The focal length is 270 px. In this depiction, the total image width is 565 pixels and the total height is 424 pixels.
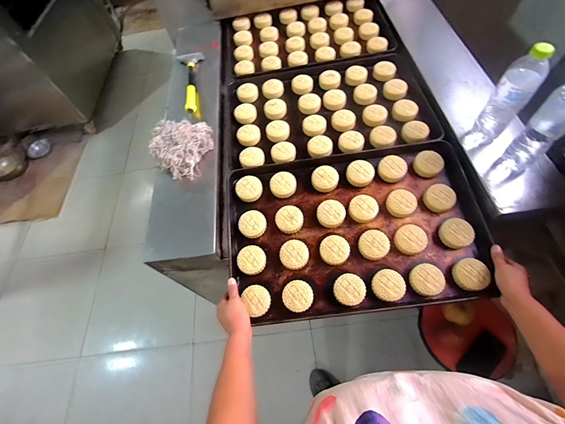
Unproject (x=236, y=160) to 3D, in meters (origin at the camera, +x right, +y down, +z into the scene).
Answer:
(-0.134, -0.149, 0.790)

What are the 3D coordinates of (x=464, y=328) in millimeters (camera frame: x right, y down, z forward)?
(556, 356, 831)

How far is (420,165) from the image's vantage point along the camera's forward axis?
70.1 centimetres

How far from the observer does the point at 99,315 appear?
1.54 metres

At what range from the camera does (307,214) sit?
0.70m

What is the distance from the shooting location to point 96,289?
160.6 centimetres

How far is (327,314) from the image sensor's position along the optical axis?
60.8cm

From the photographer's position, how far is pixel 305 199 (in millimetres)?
718

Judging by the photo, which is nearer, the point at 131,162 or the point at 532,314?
the point at 532,314

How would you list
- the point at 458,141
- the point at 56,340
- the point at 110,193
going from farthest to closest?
the point at 110,193, the point at 56,340, the point at 458,141

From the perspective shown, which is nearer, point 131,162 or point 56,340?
point 56,340

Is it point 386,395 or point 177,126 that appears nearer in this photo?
point 386,395

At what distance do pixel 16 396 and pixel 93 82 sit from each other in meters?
2.17

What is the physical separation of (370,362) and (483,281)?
886 millimetres

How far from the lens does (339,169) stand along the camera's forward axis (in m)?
0.72

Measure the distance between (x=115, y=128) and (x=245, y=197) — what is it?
80.25 inches

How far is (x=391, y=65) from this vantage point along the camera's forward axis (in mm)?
890

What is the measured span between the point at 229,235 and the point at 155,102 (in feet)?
6.99

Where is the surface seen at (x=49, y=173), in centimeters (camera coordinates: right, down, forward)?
(-174.9, -28.6, 204.6)

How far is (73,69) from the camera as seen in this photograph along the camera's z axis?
6.604ft

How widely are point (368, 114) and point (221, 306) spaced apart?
66.4 centimetres

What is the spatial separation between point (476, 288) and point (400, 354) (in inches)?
33.21

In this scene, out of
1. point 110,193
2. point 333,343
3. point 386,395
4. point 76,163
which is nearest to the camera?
point 386,395
